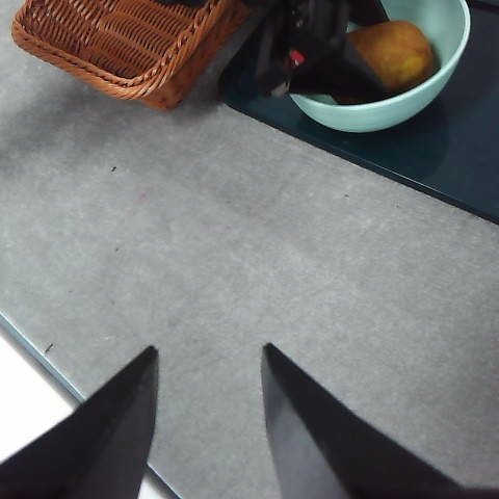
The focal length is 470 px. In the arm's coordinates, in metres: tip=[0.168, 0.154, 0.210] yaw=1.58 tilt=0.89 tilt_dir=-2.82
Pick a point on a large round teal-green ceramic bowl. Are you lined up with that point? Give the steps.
Large round teal-green ceramic bowl: at (443, 20)
Spot straight below the gripper: (317, 429)
Gap right in the image ≈ 0.112 m
Gap up in the image ≈ 0.244 m
Image right, in the arm's axes = (cos(yaw), sin(yaw)) = (cos(1.58), sin(1.58)) = (-0.009, 1.000)
Image up, in the arm's axes = (-sin(yaw), cos(yaw)) = (-1.000, -0.009)
Move = gap right × image right + gap up × image up = 0.112 × (-0.009, 1.000) + 0.244 × (-1.000, -0.009) = (-0.245, 0.110) m
Target = tip + move = (0.168, 0.154) + (-0.245, 0.110) = (-0.077, 0.264) m
Distance to move = √((-0.245)² + 0.110²) = 0.269 m
Lined up (within 0.02 m)? 0.269 ≥ 0.02, so no
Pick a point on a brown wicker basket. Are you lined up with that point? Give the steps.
Brown wicker basket: at (138, 49)
Spot straight below the gripper: (317, 429)
Gap right in the image ≈ -0.129 m
Gap up in the image ≈ 0.334 m
Image right, in the arm's axes = (cos(yaw), sin(yaw)) = (cos(1.58), sin(1.58)) = (-0.009, 1.000)
Image up, in the arm's axes = (-sin(yaw), cos(yaw)) = (-1.000, -0.009)
Move = gap right × image right + gap up × image up = -0.129 × (-0.009, 1.000) + 0.334 × (-1.000, -0.009) = (-0.333, -0.132) m
Target = tip + move = (0.168, 0.154) + (-0.333, -0.132) = (-0.165, 0.022) m
Distance to move = √((-0.333)² + (-0.132)²) = 0.358 m
Lined up (within 0.02 m)? 0.358 ≥ 0.02, so no
